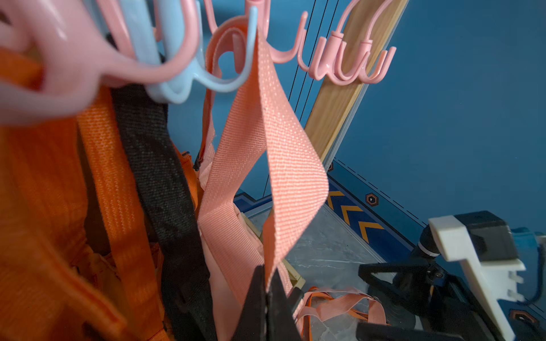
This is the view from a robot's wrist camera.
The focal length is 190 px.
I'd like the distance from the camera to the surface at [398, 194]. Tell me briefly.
Looking through the camera, the surface at [398, 194] is about 60.3 centimeters away.
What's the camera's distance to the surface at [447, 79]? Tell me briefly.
From where the picture was taken, the surface at [447, 79] is about 46.4 centimeters away.
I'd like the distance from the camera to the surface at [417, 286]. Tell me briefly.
From where the picture was taken, the surface at [417, 286] is about 24.1 centimeters away.
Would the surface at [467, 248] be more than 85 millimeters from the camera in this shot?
Yes
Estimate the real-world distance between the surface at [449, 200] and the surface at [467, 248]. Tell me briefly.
The estimated distance from the surface at [467, 248] to the surface at [449, 200] is 46.8 centimeters.
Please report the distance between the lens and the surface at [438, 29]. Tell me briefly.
The distance from the camera to the surface at [438, 29] is 45.8 centimeters.
